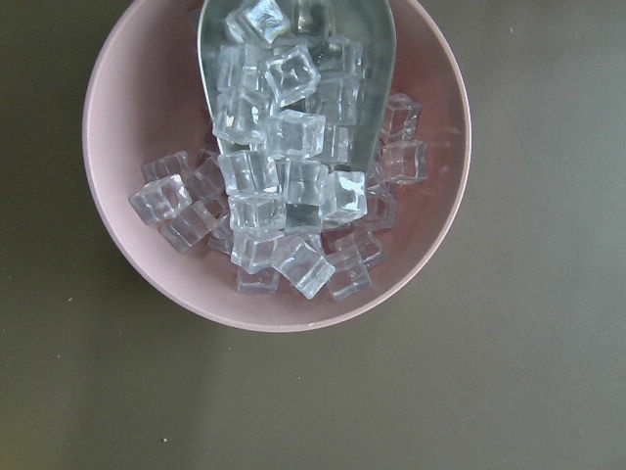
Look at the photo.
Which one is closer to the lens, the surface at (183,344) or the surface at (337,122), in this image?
Between the surface at (183,344) and the surface at (337,122), the one closer to the camera is the surface at (337,122).
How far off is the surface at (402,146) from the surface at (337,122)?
The segment joining the surface at (337,122) and the surface at (402,146) has a length of 5 centimetres.
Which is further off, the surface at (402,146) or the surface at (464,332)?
Between the surface at (464,332) and the surface at (402,146), the one that lies farther from the camera is the surface at (464,332).
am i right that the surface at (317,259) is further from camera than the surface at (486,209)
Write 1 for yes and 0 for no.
0
